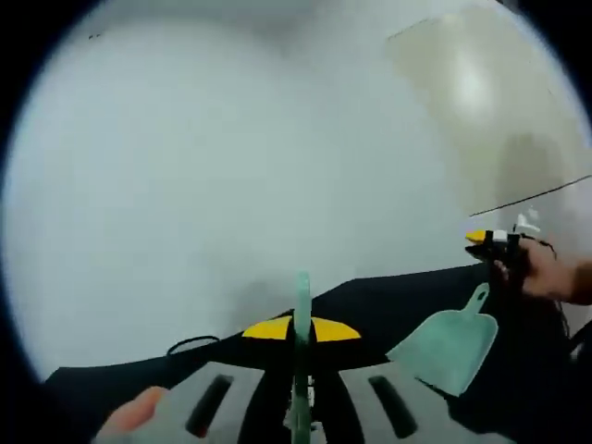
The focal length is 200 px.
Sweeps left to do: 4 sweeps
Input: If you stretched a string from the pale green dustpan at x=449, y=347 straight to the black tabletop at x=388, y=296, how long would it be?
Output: 29.9 cm
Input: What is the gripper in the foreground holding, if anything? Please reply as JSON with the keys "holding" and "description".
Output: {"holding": true, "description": "a thin, upright pale green object"}
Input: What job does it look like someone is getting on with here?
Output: Apparently sweeping or cleaning a table
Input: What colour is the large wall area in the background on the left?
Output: The wall area on the left is white.
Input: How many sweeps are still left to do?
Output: 4 sweeps
